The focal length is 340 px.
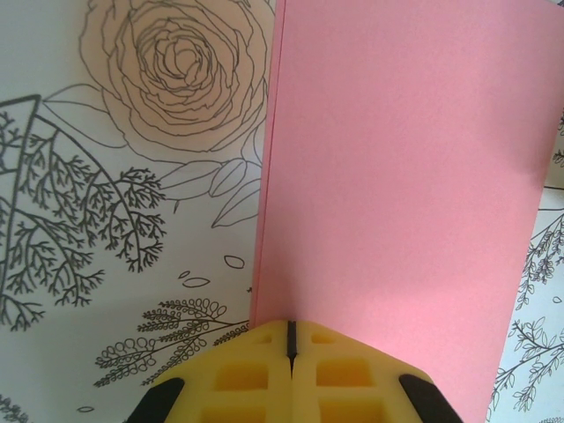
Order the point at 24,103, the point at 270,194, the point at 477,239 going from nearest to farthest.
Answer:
the point at 24,103 → the point at 270,194 → the point at 477,239

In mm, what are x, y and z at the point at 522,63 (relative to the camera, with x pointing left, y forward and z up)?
(-69, 99, 44)

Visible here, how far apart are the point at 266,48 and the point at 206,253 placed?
4.9cm

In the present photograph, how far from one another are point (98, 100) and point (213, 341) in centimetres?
6.2

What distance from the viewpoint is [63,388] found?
0.256ft

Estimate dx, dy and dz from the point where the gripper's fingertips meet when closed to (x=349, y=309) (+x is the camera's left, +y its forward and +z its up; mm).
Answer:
(-17, 5, 6)

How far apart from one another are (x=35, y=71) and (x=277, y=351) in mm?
72

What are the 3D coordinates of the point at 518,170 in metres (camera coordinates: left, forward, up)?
(-0.075, 0.109, 0.013)

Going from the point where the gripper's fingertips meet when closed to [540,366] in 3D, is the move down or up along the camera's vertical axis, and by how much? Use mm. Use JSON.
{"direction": "down", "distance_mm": 29}

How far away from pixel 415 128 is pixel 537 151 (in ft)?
0.16

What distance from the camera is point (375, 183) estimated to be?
92 mm

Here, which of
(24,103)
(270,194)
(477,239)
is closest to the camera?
(24,103)

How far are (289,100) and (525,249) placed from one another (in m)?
0.10

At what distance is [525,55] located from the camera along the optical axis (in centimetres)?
9.9

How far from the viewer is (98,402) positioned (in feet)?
0.27

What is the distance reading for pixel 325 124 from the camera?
84mm

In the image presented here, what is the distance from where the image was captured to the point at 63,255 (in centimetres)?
7.2

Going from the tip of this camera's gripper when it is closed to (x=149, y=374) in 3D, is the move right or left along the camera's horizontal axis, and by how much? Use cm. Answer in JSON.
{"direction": "left", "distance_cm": 3.5}

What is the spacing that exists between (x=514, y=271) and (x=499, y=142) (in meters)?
0.05

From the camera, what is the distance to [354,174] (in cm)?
8.9

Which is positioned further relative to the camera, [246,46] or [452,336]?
[452,336]

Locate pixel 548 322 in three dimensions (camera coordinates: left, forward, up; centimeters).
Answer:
(-10.5, 13.5, -4.4)

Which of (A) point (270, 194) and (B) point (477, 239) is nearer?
(A) point (270, 194)

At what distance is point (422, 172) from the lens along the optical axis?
96 millimetres

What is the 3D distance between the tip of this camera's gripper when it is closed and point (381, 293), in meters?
0.03

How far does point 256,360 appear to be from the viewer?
0.227ft

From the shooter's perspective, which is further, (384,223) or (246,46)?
(384,223)
